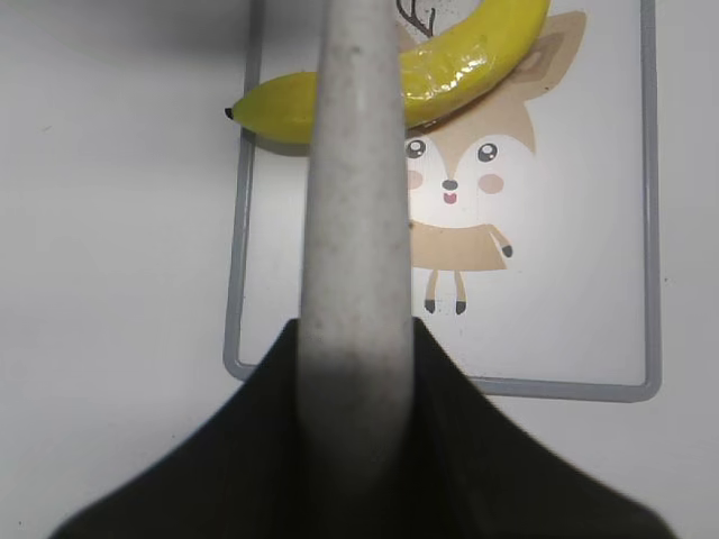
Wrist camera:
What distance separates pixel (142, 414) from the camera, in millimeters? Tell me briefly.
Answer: About 286 mm from the camera.
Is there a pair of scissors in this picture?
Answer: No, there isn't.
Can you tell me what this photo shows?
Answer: A banana lies on a white, grey-edged board decorated with a cartoon deer, with a blurry grey bar and dark gripper parts in the foreground.
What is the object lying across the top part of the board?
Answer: It is a yellow banana.
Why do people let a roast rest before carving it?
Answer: Resting helps the meat hold on to its juices when it is cut.
